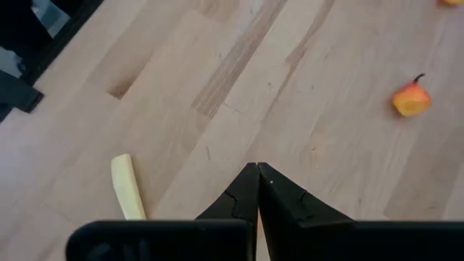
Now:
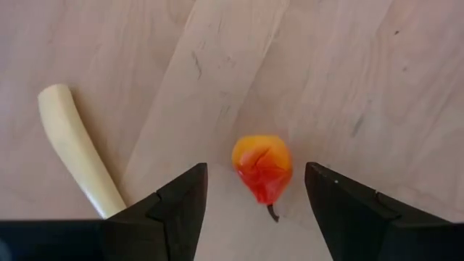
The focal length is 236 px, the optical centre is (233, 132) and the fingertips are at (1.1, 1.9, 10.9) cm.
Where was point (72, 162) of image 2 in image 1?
[125, 200]
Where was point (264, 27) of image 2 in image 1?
[246, 138]
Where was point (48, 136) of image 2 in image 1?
[113, 183]
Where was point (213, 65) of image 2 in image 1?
[217, 155]
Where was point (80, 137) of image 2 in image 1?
[132, 184]
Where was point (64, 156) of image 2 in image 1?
[120, 196]
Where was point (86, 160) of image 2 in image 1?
[134, 200]
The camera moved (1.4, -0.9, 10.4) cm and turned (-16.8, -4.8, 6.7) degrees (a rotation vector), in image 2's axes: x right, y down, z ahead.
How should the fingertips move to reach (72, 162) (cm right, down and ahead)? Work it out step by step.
In image 1: (125, 200)
Lens distortion: small
Corrected for the turn = (125, 200) rotated by (16.8, 4.8, -6.7) degrees = (156, 138)
Parallax in x = 156 − 72 = 84 px
Pixels from centre = 156 − 233 = -77 px
Depth = (focal length × move right − pixels from centre × move ahead) ÷ parallax = (236 × 1.4 − (-77) × 10.4) ÷ 84 = (330.4 − (-800.8)) ÷ 84 = 1131.2 ÷ 84 = 13.5 cm
Right of the camera = (x − centre x) × depth ÷ focal length = (72 − 233) × 13.5 ÷ 236 = -9.2 cm
Down from the camera = (y − centre y) × depth ÷ focal length = (162 − 132) × 13.5 ÷ 236 = 1.7 cm
Offset = (right, down, depth) − fingertips = (-9.2, 1.7, 13.5) − (1.1, 1.9, 10.9) = (-10.3, -0.2, 2.6) cm
Would the fingertips close on that exact spot? no
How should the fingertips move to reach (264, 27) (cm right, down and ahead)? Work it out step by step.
In image 1: (246, 138)
Lens distortion: small
Corrected for the turn = (246, 138) rotated by (16.8, 4.8, -6.7) degrees = (263, 64)
Parallax in y = 64 − 27 = 37 px
Pixels from centre = 64 − 132 = -68 px
Depth = (focal length × move down − pixels from centre × move ahead) ÷ parallax = (236 × (-0.9) − (-68) × 10.4) ÷ 37 = (-212.4 − (-707.2)) ÷ 37 = 494.8 ÷ 37 = 13.4 cm
Right of the camera = (x − centre x) × depth ÷ focal length = (264 − 233) × 13.4 ÷ 236 = 1.8 cm
Down from the camera = (y − centre y) × depth ÷ focal length = (27 − 132) × 13.4 ÷ 236 = -6.0 cm
Offset = (right, down, depth) − fingertips = (1.8, -6.0, 13.4) − (1.1, 1.9, 10.9) = (0.7, -7.9, 2.5) cm
Would the fingertips close on that exact spot? no
